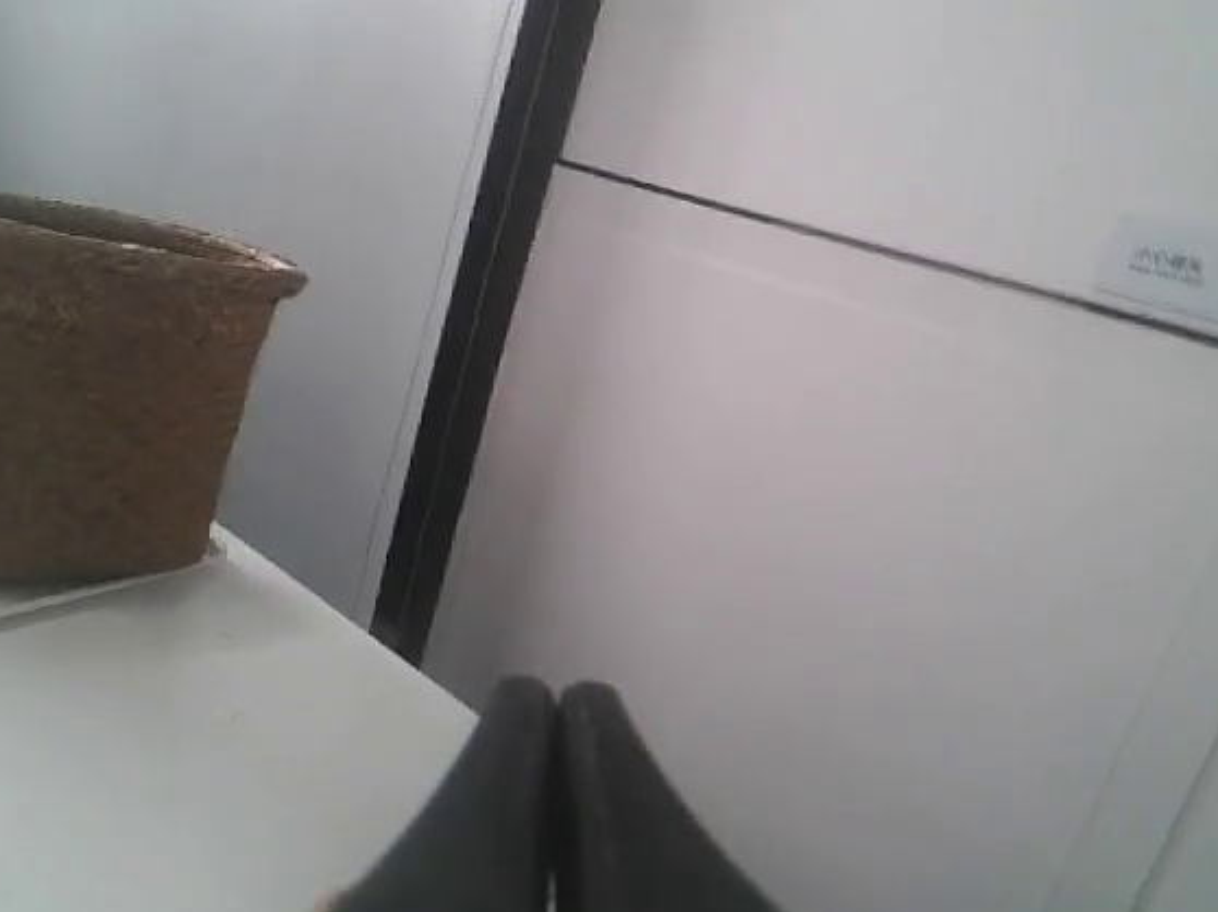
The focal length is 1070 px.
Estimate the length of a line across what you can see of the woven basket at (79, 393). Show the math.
Actual size ~ 26.8 cm
Edge pixels: (49, 584), (110, 210)
Apparent size = sqrt((110 - 49)**2 + (584 - 210)**2) = 379 px
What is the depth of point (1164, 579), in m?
0.75
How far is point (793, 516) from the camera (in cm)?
94.5
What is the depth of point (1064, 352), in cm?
81.1
